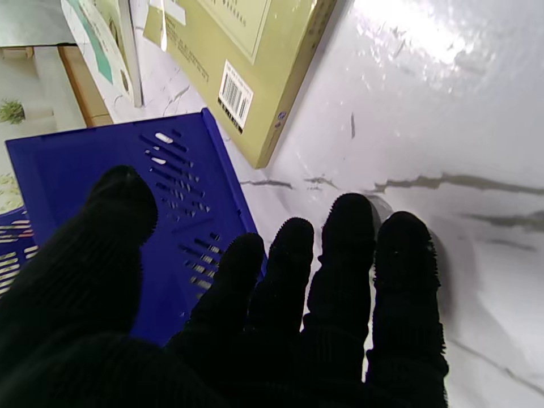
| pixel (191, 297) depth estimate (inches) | 7.3 |
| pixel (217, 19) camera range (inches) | 6.6 |
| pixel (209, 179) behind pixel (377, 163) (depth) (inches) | 3.6 |
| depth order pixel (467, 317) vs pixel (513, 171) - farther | pixel (467, 317) |
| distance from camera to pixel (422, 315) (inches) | 3.7 |
